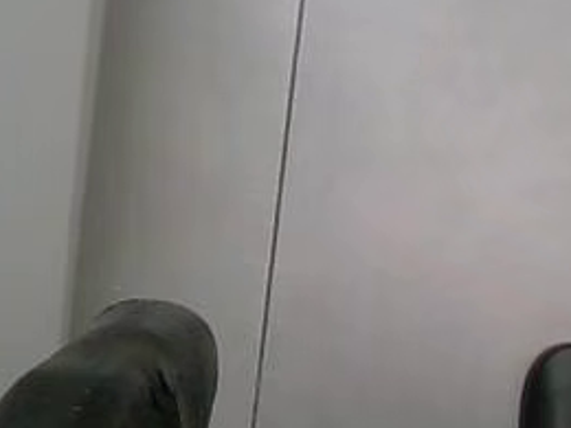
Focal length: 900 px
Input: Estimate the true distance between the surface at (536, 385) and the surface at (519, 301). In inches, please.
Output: approximately 2.4 in
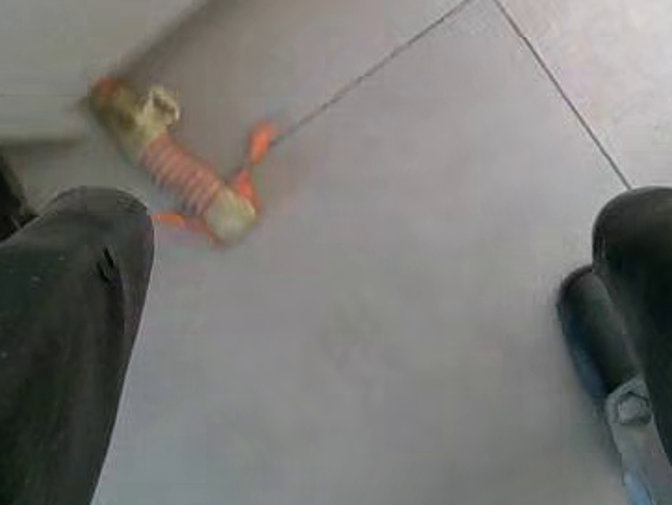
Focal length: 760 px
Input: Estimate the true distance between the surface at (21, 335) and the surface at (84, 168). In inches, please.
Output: approximately 27.5 in
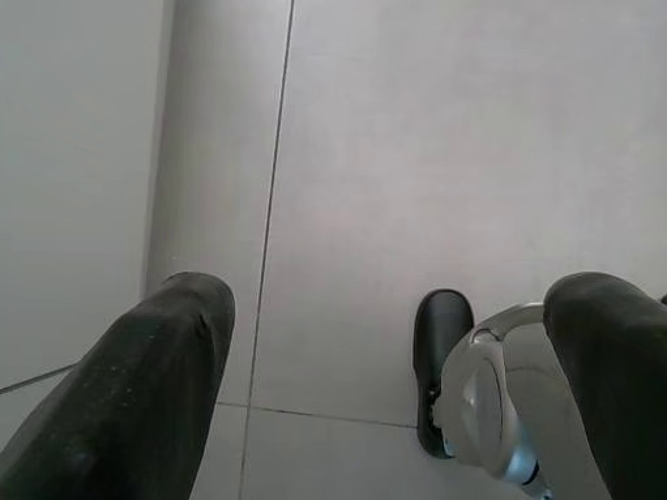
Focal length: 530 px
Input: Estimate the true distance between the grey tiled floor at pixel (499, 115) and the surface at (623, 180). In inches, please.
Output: approximately 6.4 in
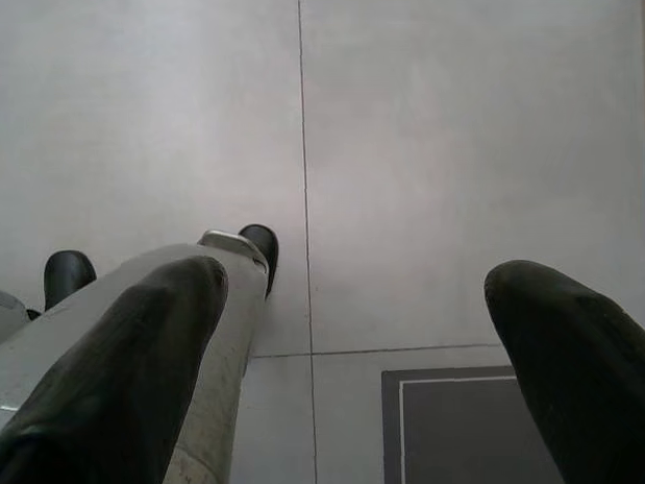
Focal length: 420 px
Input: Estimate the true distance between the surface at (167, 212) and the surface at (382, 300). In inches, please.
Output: approximately 13.6 in
